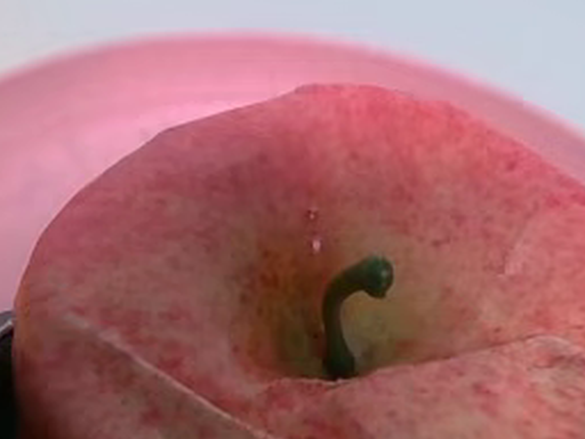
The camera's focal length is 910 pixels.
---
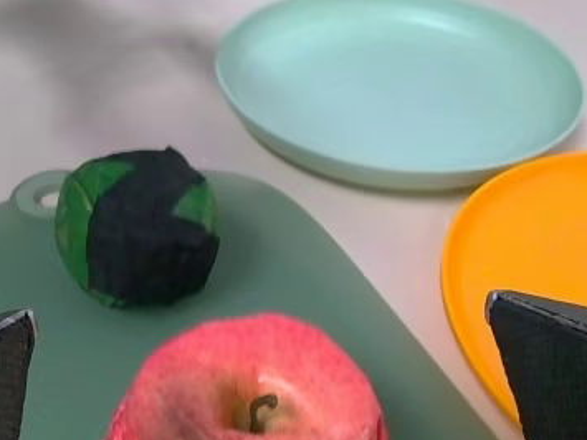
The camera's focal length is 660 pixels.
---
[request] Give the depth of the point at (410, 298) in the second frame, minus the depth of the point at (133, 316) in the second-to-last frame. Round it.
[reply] 20 cm
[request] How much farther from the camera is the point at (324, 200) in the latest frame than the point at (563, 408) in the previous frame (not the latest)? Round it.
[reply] 25 cm
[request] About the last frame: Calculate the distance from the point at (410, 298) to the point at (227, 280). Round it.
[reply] 8 cm
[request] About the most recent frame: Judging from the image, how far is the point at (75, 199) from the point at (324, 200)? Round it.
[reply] 13 cm
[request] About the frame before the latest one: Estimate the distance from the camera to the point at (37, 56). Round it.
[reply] 25 cm
